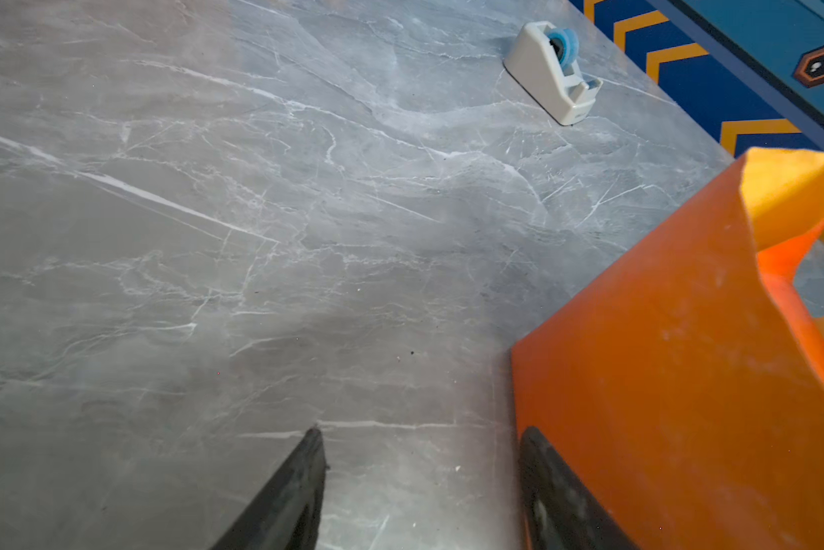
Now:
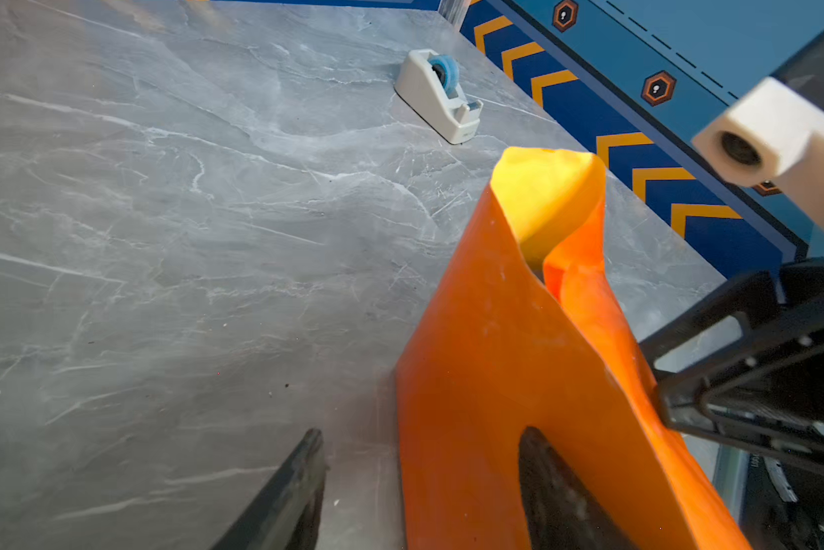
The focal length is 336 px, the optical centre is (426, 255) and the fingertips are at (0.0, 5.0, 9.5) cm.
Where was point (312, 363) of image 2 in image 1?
[433, 335]
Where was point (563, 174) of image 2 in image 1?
[788, 176]
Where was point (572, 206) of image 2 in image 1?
[786, 211]
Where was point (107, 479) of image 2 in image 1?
[274, 411]
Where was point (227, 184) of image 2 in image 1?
[355, 157]
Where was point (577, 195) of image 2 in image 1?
[795, 200]
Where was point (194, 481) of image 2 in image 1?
[340, 425]
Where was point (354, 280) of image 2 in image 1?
[468, 259]
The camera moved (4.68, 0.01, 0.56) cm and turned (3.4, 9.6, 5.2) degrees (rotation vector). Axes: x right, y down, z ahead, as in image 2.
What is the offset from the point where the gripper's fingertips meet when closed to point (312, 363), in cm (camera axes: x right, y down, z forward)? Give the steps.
In image 1: (433, 335)
Lens distortion: small
Without the rotation = (433, 335) rotated by (-3.4, -9.6, -5.2) degrees = (384, 359)
Parallax in x = 384 − 312 = 72 px
Pixels from centre = 384 − 426 = -42 px
Depth = (focal length × move right − pixels from centre × move ahead) ÷ parallax = (336 × 4.68 − (-42) × 0.56) ÷ 72 = (1572.48 − (-23.52)) ÷ 72 = 1596 ÷ 72 = 22.2 cm
Right of the camera ≈ -7.5 cm
Down from the camera ≈ 6.7 cm
From the fingertips = (right, down, depth) − fingertips = (-7.5, 6.7, 22.2) − (0.0, 5.0, 9.5) = (-7.5, 1.7, 12.7) cm
Between the fingers? no
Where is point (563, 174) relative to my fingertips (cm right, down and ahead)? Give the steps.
In image 1: (788, 176)
Lens distortion: small
Without the rotation = (788, 176) rotated by (-3.4, -9.6, -5.2) degrees = (675, 181)
Parallax in x = 675 − 563 = 112 px
Pixels from centre = 675 − 426 = 249 px
Depth = (focal length × move right − pixels from centre × move ahead) ÷ parallax = (336 × 4.68 − 249 × 0.56) ÷ 112 = (1572.48 − 139.44) ÷ 112 = 1433.04 ÷ 112 = 12.8 cm
Right of the camera ≈ 5.2 cm
Down from the camera ≈ -2.9 cm
From the fingertips = (right, down, depth) − fingertips = (5.2, -2.9, 12.8) − (0.0, 5.0, 9.5) = (5.2, -7.9, 3.3) cm
Between the fingers? no
